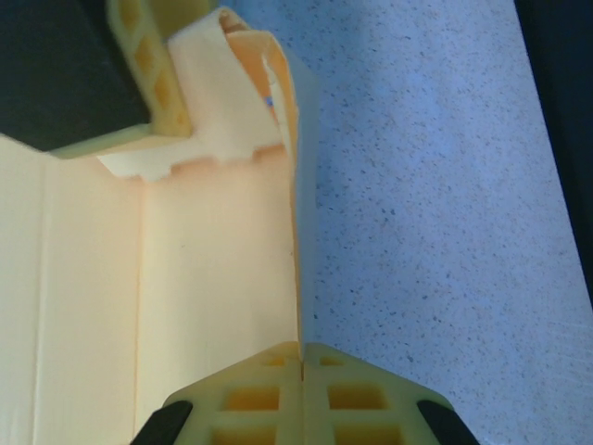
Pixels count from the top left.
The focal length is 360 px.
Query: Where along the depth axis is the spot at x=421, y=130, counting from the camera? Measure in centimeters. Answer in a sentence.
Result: In this image, the depth of the spot at x=421, y=130 is roughly 28.5 cm.
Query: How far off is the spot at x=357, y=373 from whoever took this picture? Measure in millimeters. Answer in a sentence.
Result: Measured from the camera, the spot at x=357, y=373 is 73 mm away.
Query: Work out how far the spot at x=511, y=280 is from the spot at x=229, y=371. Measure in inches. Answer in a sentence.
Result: The spot at x=229, y=371 lies at a distance from the spot at x=511, y=280 of about 13.5 in.
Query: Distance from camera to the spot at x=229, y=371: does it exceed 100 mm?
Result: no
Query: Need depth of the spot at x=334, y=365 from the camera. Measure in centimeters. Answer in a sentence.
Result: The spot at x=334, y=365 has a depth from the camera of 7.7 cm.
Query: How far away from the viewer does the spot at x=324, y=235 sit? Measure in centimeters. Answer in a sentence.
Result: Looking through the camera, the spot at x=324, y=235 is about 23.2 cm away.
